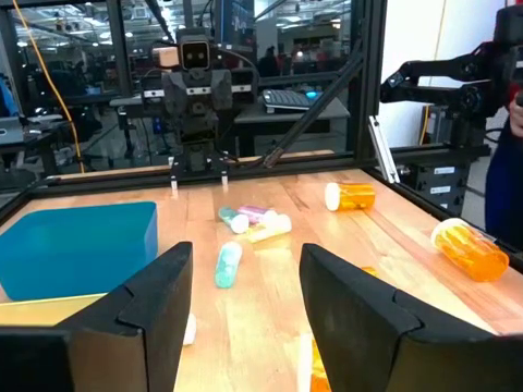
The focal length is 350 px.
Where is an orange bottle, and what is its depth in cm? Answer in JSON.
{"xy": [459, 240], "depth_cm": 41.0}
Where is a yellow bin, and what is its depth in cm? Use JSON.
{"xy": [45, 311], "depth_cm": 30.9}
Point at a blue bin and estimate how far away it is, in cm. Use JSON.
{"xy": [86, 262], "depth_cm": 39.9}
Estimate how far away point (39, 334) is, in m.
0.034
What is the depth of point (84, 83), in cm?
350.6
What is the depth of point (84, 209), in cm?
50.4
